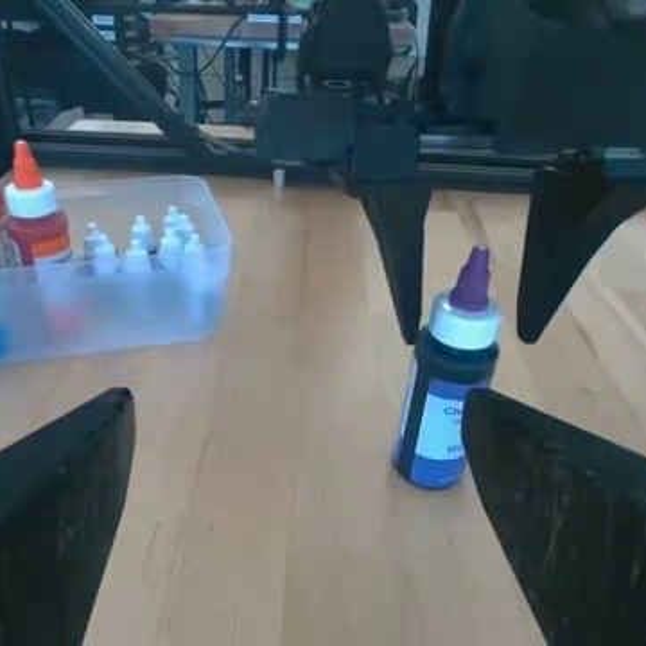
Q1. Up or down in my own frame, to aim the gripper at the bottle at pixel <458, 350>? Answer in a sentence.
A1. To aim directly at the bottle at pixel <458, 350>, the end effector must shift, in its own frame, down.

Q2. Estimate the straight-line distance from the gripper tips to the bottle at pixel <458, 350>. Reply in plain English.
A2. Straight-line range from the fingertips to the bottle at pixel <458, 350>: 14.9cm.

